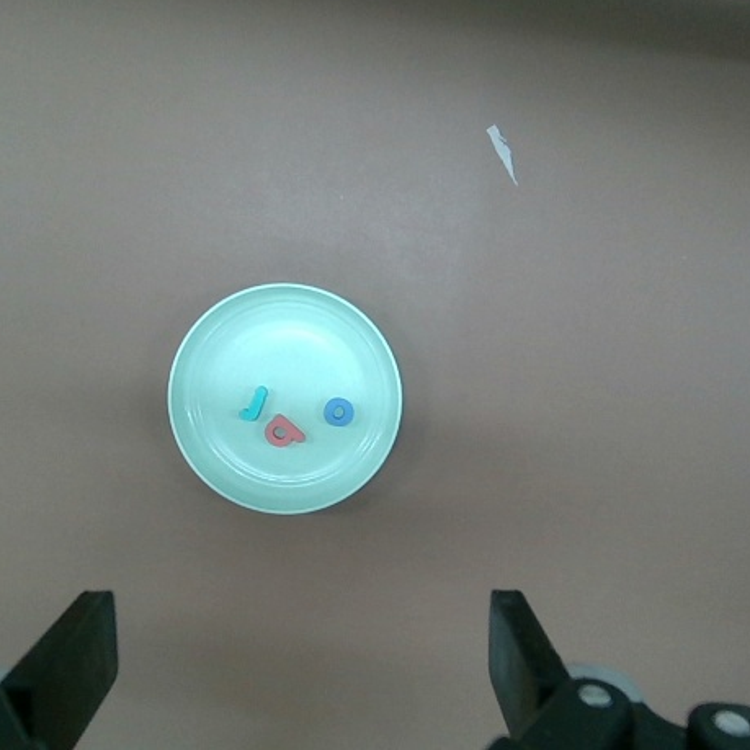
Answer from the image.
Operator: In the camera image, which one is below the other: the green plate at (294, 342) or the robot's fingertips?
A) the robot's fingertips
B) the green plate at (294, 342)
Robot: A
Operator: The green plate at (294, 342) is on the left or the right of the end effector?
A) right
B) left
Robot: B
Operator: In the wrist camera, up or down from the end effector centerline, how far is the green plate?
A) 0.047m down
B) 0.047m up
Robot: B
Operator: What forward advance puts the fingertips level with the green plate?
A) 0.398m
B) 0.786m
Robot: A
